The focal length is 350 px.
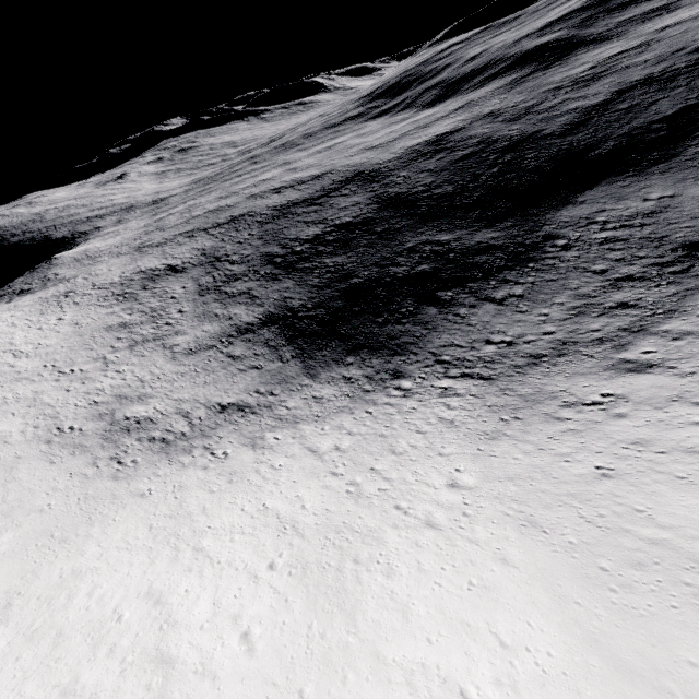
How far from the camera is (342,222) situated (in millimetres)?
60375

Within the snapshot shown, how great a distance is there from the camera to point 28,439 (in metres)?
32.4

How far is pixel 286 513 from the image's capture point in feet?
72.2

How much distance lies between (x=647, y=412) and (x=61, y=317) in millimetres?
71163

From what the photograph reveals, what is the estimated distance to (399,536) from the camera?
18047mm

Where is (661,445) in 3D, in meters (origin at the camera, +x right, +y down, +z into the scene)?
(15.96, 4.89, 17.89)

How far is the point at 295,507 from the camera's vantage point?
2238 centimetres

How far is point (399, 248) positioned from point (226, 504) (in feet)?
125

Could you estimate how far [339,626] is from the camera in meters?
14.2

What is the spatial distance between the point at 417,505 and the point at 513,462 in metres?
6.31

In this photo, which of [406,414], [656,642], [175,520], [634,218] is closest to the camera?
[656,642]

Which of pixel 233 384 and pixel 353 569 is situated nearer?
pixel 353 569

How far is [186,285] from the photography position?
5762 cm

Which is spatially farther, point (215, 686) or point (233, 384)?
point (233, 384)

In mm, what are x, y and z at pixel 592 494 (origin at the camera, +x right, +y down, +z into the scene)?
(11875, 7071, 17078)

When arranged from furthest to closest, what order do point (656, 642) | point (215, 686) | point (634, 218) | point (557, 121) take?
point (557, 121) > point (634, 218) > point (215, 686) > point (656, 642)

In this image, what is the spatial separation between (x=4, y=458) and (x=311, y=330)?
30.6 meters

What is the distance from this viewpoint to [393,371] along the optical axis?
111 ft

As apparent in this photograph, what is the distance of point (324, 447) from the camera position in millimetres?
27812

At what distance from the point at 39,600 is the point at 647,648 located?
28172mm

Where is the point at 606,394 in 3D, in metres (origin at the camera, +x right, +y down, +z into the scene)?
(16.28, 2.87, 22.12)

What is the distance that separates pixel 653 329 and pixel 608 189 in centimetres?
2358
